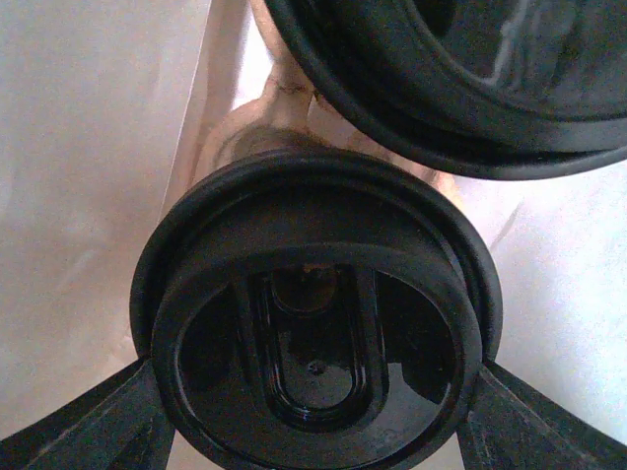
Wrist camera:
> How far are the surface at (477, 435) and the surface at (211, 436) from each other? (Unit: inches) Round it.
2in
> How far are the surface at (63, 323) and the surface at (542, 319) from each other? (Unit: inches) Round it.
9in
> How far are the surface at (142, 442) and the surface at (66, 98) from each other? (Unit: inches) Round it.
5in
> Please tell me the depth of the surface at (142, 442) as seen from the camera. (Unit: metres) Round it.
0.06m
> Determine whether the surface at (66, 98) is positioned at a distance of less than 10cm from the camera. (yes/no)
No
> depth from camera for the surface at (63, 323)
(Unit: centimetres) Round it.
18cm
